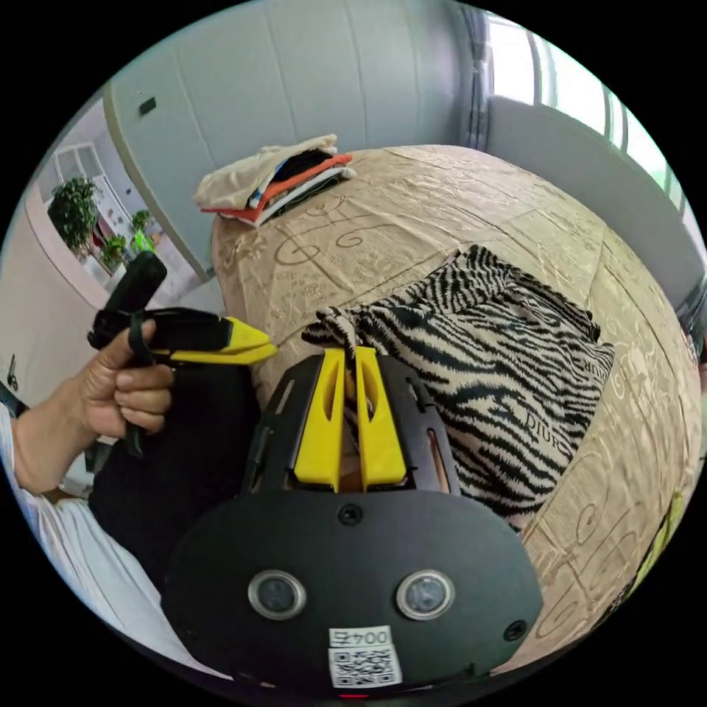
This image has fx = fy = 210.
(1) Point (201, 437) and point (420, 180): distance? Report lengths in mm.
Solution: 920 mm
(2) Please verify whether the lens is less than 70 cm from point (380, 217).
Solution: Yes
